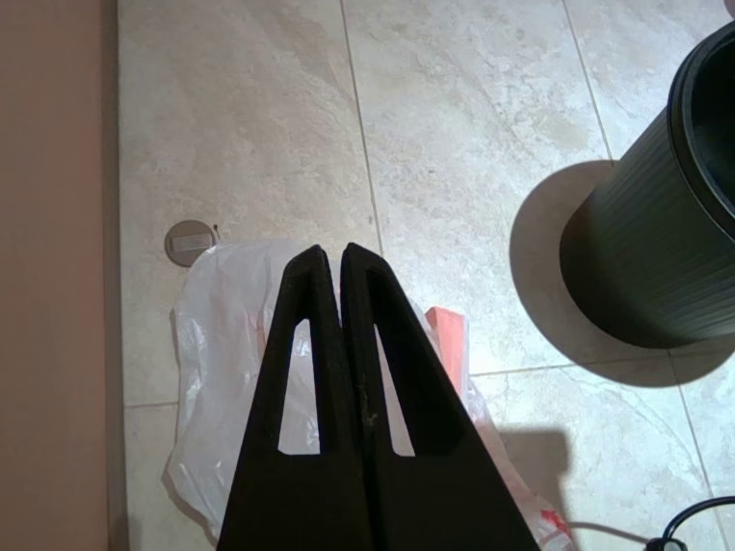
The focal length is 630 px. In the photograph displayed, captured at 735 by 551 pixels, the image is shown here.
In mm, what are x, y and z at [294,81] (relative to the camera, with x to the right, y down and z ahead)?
(-101, -259, 840)

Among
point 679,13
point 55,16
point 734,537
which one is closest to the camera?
point 55,16

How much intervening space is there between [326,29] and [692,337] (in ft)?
1.958

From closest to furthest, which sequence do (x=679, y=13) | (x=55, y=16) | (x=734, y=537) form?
(x=55, y=16), (x=734, y=537), (x=679, y=13)

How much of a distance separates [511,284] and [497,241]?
0.189 feet

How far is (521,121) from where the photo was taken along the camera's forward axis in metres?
0.870

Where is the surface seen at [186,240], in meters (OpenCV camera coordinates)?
(-0.214, -0.042, 0.717)

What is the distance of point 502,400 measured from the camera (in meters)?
0.713

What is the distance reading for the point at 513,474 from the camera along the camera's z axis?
0.689 meters

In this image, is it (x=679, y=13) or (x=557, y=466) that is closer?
(x=557, y=466)

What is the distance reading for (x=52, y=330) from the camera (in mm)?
461

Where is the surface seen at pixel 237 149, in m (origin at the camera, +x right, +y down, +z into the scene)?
(-0.166, -0.158, 0.780)

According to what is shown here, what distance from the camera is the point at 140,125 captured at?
2.514ft

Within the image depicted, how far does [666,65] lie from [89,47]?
30.45 inches

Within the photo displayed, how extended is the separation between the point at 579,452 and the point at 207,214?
494 mm

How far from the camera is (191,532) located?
59.7 cm

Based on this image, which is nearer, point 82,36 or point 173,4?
point 82,36

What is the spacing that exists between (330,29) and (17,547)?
752mm

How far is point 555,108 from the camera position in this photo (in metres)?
0.890

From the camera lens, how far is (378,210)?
78.1cm

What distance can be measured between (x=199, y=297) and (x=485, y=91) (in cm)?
49.2

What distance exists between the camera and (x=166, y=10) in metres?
0.852

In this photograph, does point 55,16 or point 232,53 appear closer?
point 55,16
